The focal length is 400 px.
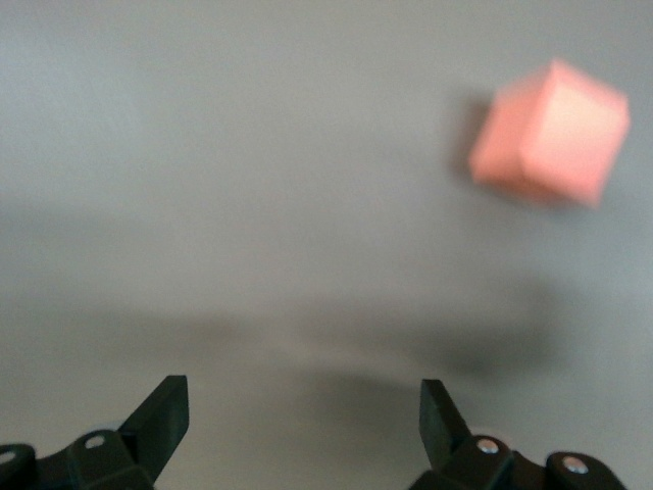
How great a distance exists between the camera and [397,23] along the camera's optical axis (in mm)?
279

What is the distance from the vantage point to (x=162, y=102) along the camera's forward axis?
0.255 meters

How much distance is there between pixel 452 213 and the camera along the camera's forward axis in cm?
30.1

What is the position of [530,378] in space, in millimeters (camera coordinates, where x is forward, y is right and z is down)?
(329, 168, 108)

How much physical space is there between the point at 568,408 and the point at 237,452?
280 millimetres

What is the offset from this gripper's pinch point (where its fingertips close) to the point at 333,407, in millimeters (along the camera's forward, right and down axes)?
(133, 13, 57)

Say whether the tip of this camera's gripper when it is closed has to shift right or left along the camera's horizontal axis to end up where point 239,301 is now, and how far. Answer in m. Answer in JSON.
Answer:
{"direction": "left", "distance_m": 0.053}

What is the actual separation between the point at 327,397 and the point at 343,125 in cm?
20.0

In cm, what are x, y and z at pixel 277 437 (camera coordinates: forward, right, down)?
(29.2, -3.9, 13.9)

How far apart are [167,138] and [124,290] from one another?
0.105 meters

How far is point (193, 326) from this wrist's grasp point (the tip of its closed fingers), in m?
0.138

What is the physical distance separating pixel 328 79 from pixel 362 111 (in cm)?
3.3

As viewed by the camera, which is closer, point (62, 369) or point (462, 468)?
point (462, 468)

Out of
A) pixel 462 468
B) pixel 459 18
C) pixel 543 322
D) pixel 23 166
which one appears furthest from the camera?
pixel 543 322

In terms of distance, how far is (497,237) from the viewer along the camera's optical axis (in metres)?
0.310

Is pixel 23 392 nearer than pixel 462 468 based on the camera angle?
No

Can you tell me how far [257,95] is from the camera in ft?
0.872

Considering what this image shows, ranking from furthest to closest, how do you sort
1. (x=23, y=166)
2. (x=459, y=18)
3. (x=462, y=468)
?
(x=459, y=18) → (x=23, y=166) → (x=462, y=468)

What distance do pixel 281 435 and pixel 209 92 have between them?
0.248 m

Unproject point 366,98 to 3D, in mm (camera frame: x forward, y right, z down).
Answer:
(280, 26, -107)

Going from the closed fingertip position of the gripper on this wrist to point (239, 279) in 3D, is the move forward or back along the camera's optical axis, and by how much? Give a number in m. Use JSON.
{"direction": "forward", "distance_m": 0.111}

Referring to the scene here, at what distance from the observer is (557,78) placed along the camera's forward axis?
0.803ft

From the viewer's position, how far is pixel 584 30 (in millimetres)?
307

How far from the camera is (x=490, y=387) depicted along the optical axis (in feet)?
1.057

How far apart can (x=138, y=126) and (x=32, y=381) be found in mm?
181

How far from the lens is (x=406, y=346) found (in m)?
0.304

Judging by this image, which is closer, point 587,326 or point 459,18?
point 459,18
